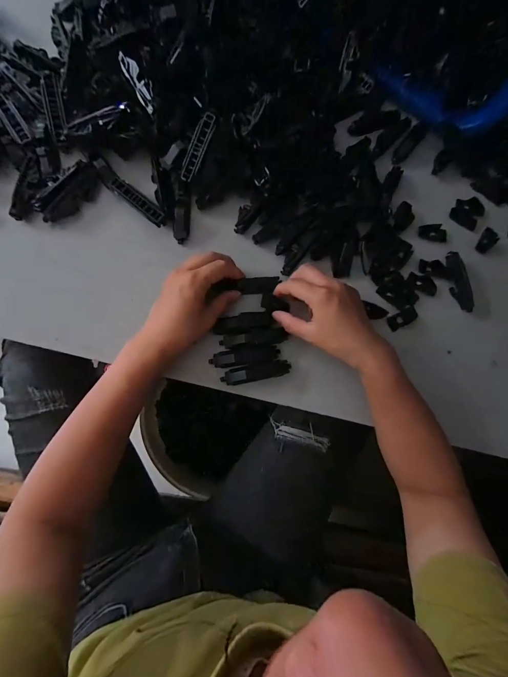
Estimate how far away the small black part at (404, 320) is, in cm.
38.7
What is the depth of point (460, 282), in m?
0.392
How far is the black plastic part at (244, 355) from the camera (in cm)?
35.1
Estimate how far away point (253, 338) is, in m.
0.350
